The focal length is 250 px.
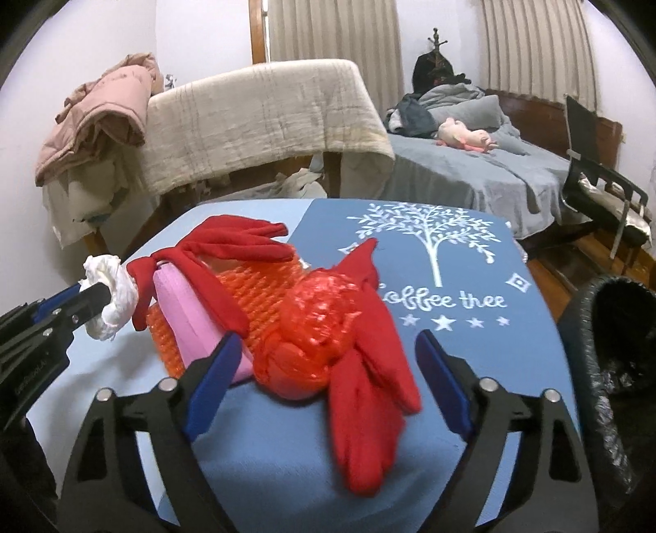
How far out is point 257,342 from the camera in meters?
0.160

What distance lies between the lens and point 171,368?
14.7cm

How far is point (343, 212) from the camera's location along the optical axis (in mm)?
359

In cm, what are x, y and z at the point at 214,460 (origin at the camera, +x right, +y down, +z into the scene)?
(-7.1, 11.8, 10.9)

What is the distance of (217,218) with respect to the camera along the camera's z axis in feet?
0.619

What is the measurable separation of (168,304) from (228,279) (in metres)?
0.046

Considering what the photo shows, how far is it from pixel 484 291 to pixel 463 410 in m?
0.186

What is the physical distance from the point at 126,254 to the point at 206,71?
188.7cm

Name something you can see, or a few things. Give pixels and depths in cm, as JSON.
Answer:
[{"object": "red bag", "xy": [319, 328], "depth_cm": 13.0}]

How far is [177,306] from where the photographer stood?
0.134 meters

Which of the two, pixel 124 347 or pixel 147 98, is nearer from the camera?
pixel 124 347

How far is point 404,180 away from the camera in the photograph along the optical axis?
3.296 ft

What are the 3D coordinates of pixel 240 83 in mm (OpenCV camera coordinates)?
(-216, -453, 461)

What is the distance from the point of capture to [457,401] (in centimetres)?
6.5

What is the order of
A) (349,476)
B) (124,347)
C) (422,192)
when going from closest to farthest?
(349,476) → (124,347) → (422,192)

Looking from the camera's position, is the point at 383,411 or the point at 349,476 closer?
the point at 349,476

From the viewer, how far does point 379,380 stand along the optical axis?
13.4 centimetres
